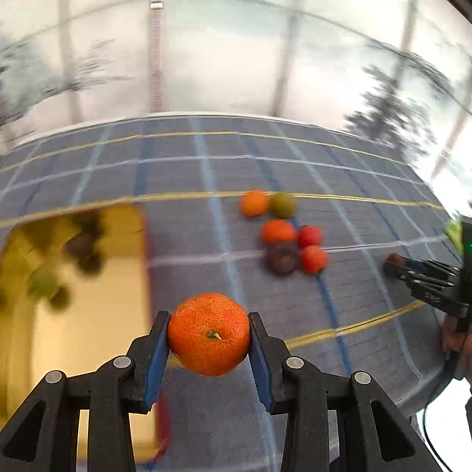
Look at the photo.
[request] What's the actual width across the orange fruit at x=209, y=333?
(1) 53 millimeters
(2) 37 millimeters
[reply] (2)
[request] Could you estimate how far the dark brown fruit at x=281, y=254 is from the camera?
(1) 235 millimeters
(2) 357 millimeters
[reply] (1)
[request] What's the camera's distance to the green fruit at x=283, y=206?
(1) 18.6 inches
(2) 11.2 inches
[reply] (2)
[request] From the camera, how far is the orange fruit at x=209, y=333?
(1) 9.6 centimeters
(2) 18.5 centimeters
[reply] (1)
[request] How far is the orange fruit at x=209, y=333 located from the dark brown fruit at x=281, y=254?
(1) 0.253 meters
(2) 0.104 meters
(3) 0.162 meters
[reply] (3)
